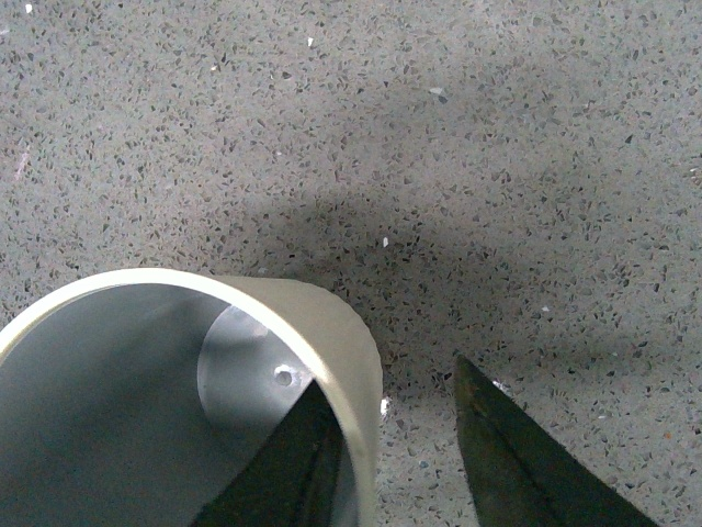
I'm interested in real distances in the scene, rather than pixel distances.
Between the spot at pixel (359,496) and the spot at pixel (134,325), the distance is 7.7 cm.
Measured from the camera, the spot at pixel (134,325) is 11.5 cm away.
The camera depth at the spot at pixel (477,448) is 8.4 cm.
The estimated depth of the spot at pixel (359,496) from the camera is 7.1 cm.
Between the spot at pixel (88,135) and the spot at pixel (612,426), the more distant from the lens is the spot at pixel (88,135).
The distance separating the spot at pixel (477,448) and the spot at pixel (88,135) is roughly 19.0 cm.
The real-world distance between the spot at pixel (612,426) and the spot at pixel (40,354) is approximately 17.3 cm.
The spot at pixel (371,503) lies at roughly 7.0 cm from the camera.
